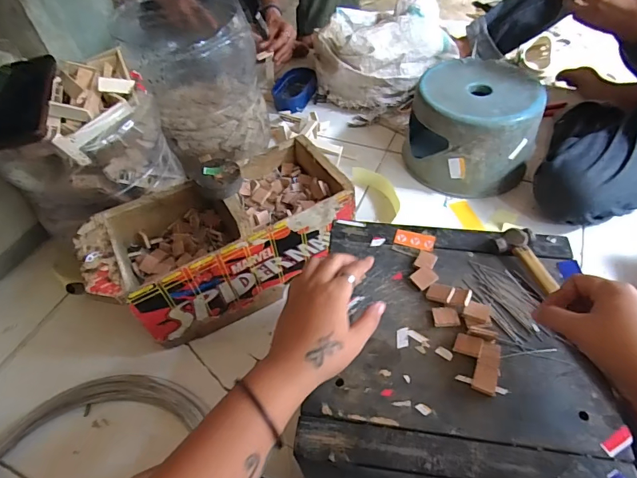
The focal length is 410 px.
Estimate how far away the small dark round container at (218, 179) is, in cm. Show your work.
Edges: (193, 179), (242, 179)
Real size ≈ 6.6 cm
Apparent size = 242 - 193 = 49 px
Distance = focal length * real size / apparent size = 410 * 6.6 / 49 = 55.2 cm
